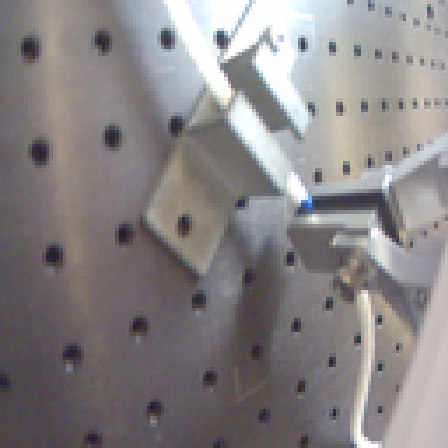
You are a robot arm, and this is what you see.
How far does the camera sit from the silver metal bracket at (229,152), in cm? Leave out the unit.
12.1
